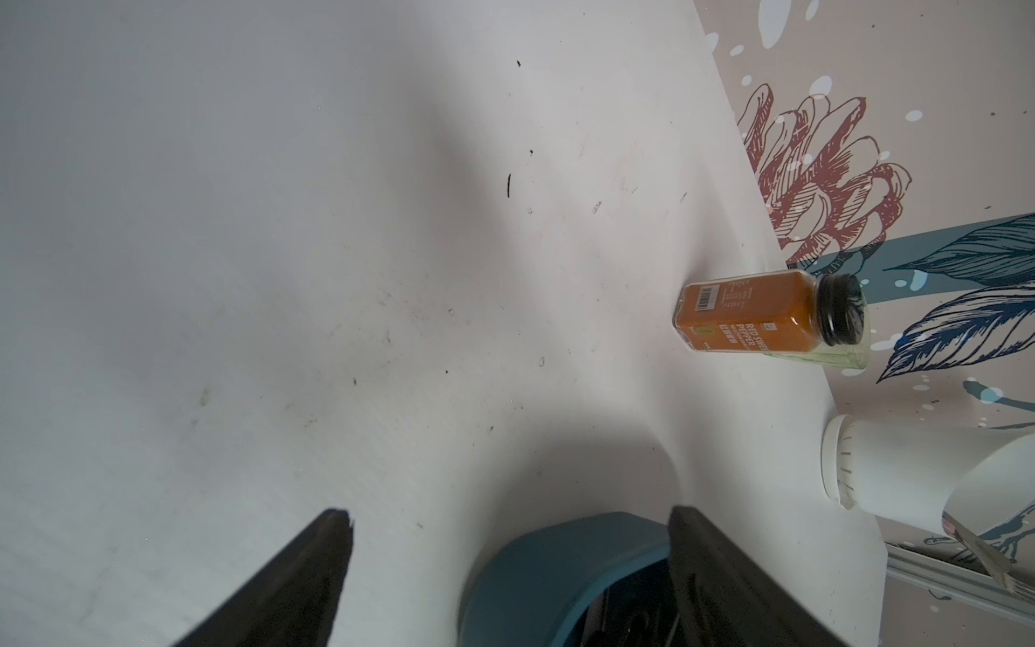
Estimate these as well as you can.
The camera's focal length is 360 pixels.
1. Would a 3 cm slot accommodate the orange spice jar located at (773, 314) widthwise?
No.
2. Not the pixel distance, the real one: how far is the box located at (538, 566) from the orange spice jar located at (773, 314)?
8.2 in.
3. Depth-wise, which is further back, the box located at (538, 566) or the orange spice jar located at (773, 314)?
The orange spice jar.
